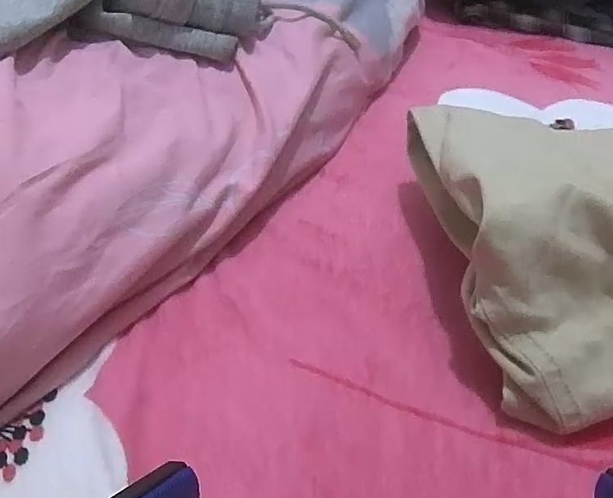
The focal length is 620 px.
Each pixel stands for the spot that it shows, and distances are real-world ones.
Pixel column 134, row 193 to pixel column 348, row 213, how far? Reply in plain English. They're about 14.6 cm apart.
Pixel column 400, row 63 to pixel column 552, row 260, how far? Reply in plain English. They're about 37.4 cm apart.
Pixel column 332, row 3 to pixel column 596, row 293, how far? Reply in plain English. They're about 31.5 cm apart.
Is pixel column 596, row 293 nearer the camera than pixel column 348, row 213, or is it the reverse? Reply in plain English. It looks like pixel column 596, row 293 is nearer.
